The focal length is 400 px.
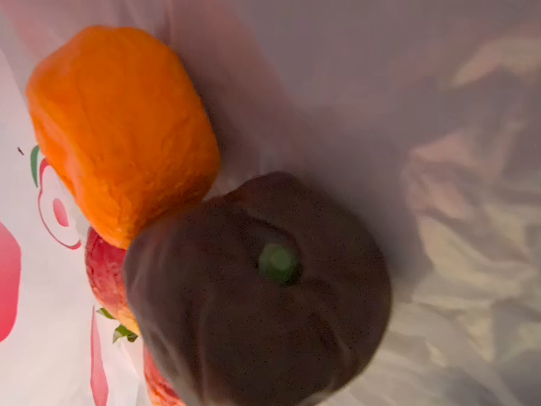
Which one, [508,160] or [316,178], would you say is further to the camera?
[316,178]

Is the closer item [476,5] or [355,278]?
[476,5]

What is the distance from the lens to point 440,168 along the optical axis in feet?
0.250

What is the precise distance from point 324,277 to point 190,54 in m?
0.067

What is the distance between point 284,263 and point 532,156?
1.68 inches

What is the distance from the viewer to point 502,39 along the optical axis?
62 millimetres

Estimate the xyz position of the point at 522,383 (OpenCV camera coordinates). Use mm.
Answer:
(48, 33, 83)

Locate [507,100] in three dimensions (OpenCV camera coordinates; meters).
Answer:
(0.032, -0.013, 0.064)

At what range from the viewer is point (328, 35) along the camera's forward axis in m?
0.080

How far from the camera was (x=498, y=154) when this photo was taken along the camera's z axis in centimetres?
6.8

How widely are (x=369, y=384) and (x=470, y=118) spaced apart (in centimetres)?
8.1

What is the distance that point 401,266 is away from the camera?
0.092 m

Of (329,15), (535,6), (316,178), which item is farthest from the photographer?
(316,178)

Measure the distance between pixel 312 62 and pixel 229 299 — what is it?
0.156ft

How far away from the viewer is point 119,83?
92 millimetres

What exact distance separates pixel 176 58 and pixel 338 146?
4.7 centimetres

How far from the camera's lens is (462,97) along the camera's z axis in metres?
0.068

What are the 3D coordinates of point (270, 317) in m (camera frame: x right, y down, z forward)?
(0.000, 0.022, 0.079)

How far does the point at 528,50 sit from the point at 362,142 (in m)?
0.030

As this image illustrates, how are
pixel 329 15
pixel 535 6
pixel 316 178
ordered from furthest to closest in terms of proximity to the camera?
1. pixel 316 178
2. pixel 329 15
3. pixel 535 6

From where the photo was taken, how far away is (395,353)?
0.106m

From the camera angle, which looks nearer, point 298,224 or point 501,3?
point 501,3

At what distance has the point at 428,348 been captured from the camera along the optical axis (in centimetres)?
9.7
